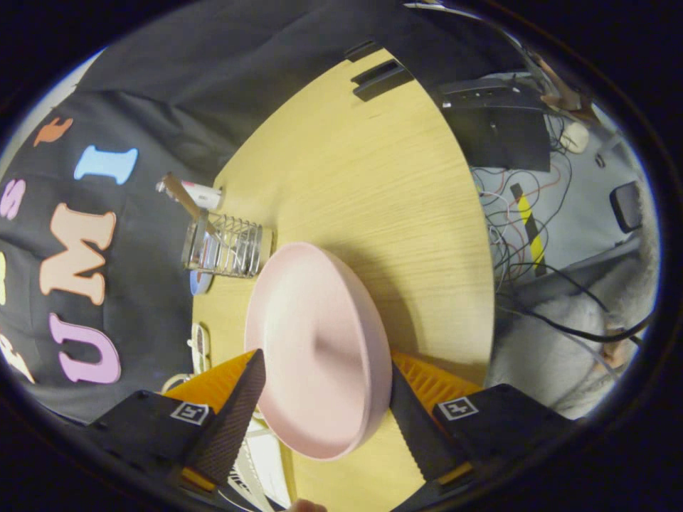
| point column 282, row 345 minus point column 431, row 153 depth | 5.7 centimetres. |
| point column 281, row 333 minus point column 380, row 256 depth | 4.5 centimetres. |
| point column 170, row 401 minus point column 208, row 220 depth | -17.2 centimetres. |
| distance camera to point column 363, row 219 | 21.0 centimetres. |
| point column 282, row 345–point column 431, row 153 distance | 26.0 centimetres. |
